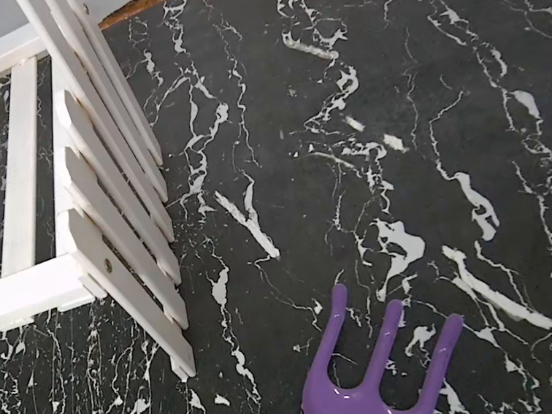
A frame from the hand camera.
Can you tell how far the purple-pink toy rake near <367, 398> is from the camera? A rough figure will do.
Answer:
29 centimetres.
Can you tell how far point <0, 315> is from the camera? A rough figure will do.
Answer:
21 centimetres.
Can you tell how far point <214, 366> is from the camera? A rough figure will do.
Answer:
33 centimetres.
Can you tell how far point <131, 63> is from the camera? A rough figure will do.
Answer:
52 centimetres.
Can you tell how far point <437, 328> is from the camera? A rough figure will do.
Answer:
32 centimetres.
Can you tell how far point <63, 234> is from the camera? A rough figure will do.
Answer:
20 centimetres.
